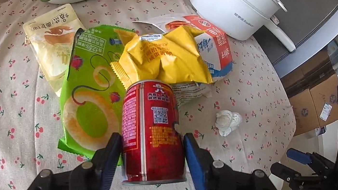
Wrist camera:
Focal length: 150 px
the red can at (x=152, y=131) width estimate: 4 centimetres
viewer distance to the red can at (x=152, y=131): 10 centimetres
